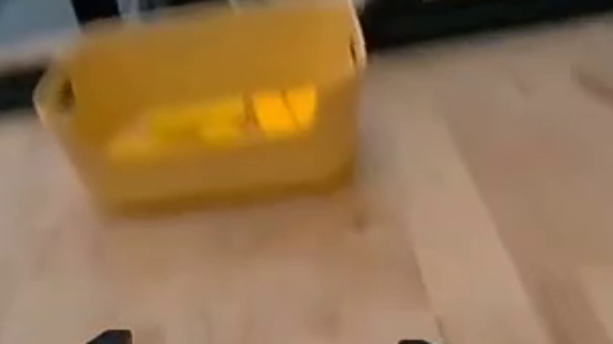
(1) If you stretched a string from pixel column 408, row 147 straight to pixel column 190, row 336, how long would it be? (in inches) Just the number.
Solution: 8
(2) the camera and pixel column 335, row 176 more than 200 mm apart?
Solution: Yes
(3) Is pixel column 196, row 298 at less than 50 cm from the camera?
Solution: Yes
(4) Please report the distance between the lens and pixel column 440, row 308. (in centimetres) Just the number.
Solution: 34
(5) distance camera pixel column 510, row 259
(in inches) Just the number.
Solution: 14
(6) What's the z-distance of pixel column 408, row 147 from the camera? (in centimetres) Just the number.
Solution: 47
